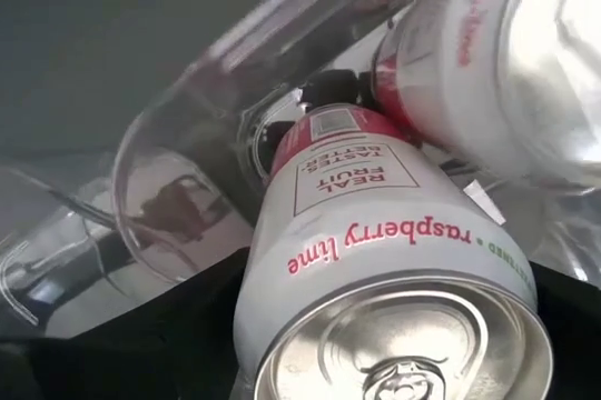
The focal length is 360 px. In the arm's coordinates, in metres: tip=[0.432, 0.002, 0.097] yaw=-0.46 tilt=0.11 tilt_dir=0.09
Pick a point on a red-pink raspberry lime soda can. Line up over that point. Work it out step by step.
Red-pink raspberry lime soda can: at (380, 267)
Going straight down, the gripper lands at: (370, 266)
Offset right in the picture ~ -0.007 m (measured parallel to the ground, though from here the point appears right of the landing spot)
Offset up in the picture ~ 0.022 m
Picture right, in the arm's axes = (cos(yaw), sin(yaw)) = (cos(-0.46), sin(-0.46)) = (0.896, -0.444)
Picture up, in the arm's axes = (-sin(yaw), cos(yaw)) = (0.444, 0.896)
Move = offset right * picture right + offset up * picture up = -0.007 * (0.896, -0.444) + 0.022 * (0.444, 0.896) = (0.003, 0.023) m
Goal = tip + move = (0.432, 0.002) + (0.003, 0.023) = (0.435, 0.025) m
Length of the move = sqrt(0.003**2 + 0.023**2) = 0.023 m
Lined up before moving (within 0.02 m)? 0.023 >= 0.02, so no
